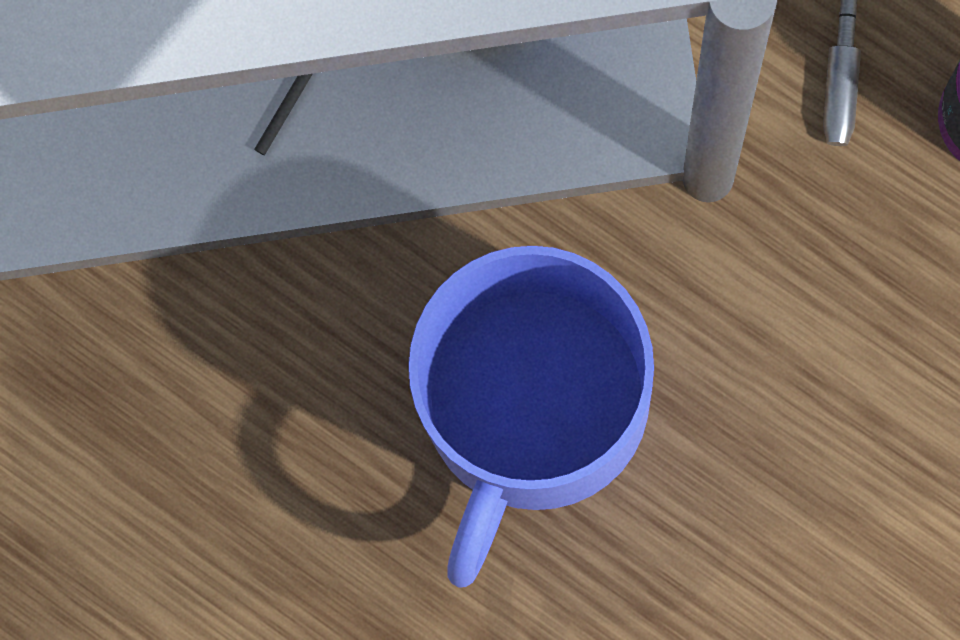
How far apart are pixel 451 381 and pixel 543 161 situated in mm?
91

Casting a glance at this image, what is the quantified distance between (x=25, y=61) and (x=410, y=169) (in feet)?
0.936

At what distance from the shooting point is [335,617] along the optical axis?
1152 mm

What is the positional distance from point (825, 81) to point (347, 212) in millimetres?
191

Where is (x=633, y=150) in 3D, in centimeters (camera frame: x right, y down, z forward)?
(5.8, -6.4, 115.5)

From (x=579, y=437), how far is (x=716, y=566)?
7.1 centimetres

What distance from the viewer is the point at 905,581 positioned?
1146 millimetres

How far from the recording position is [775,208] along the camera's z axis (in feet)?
3.831

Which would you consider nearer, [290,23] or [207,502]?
[290,23]

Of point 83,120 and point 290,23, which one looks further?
point 83,120

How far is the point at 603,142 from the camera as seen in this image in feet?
3.793

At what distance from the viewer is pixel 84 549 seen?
1160mm

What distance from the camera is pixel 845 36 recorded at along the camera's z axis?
3.827 ft

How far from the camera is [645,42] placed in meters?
1.161

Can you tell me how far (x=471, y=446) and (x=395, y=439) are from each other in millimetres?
30

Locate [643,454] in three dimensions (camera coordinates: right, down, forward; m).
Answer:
(0.062, 0.051, 1.157)

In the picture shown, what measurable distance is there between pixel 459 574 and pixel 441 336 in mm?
99

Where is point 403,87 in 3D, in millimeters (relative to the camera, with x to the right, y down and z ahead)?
(-29, -89, 1162)

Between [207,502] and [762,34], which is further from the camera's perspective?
[207,502]

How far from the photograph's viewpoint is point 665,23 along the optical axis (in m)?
1.162

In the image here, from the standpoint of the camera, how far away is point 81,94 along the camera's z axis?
0.892 m
